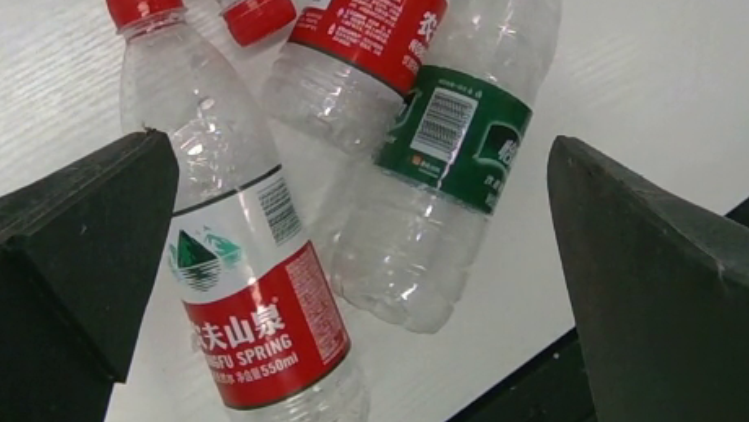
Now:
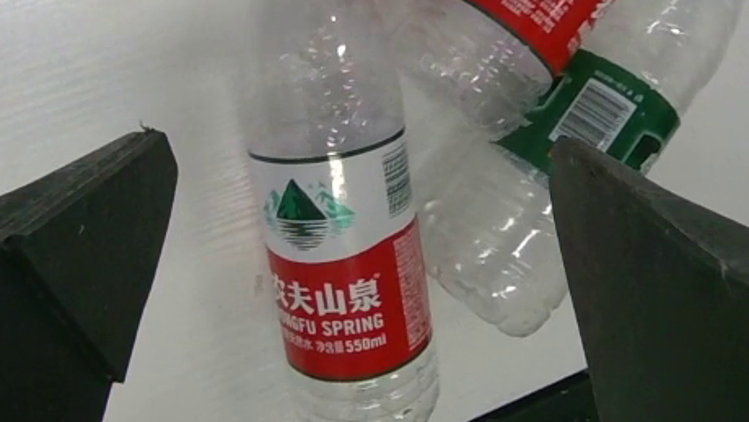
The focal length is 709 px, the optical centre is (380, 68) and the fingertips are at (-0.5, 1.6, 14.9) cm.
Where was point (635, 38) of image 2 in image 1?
[470, 45]
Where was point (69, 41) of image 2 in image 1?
out of view
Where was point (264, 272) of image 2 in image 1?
[188, 326]
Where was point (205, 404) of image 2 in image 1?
out of view
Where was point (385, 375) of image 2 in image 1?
[305, 391]
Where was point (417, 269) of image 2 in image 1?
[319, 289]
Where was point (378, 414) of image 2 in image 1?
out of view
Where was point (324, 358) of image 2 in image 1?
[246, 387]
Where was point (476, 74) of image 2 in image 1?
[328, 106]
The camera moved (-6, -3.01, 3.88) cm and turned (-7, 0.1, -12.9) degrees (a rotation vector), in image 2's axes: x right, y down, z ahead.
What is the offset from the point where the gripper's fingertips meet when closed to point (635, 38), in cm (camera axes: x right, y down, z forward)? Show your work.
Match in image 1: (470, 45)
Lens distortion: small
Corrected for the turn = (470, 45) rotated by (7, -0.1, 12.9) degrees = (482, -21)
Disparity in x = 482 - 635 = -153 px
Pixels from centre = 482 - 380 = 102 px
Depth = (focal length × move right - pixels from centre × move ahead) / disparity = (709 × (-6) - 102 × 3.88) / (-153) = (-4254 - 395.76) / (-153) = -4649.76 / (-153) = 30.4 cm
Right of the camera = (x - centre x) × depth / focal length = (635 - 380) × 30.4 / 709 = 10.9 cm
Down from the camera = (y - centre y) × depth / focal length = (38 - 68) × 30.4 / 709 = -1.3 cm
Offset = (right, down, depth) - fingertips = (10.9, -1.3, 30.4) - (-0.5, 1.6, 14.9) = (11.4, -2.9, 15.5) cm
Would closing now pinch that exact spot? no
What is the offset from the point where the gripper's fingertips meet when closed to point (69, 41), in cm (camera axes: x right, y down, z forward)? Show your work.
Match in image 1: out of view, so can't triangulate
Depth by eye ≈ 29.0 cm
Right of the camera = (x - centre x) × depth / focal length = (69 - 380) × 29.0 / 709 = -12.7 cm
Down from the camera = (y - centre y) × depth / focal length = (41 - 68) × 29.0 / 709 = -1.1 cm
Offset = (right, down, depth) - fingertips = (-12.7, -1.1, 29.0) - (-0.5, 1.6, 14.9) = (-12.2, -2.7, 14.1) cm
Would closing now pinch that exact spot? no
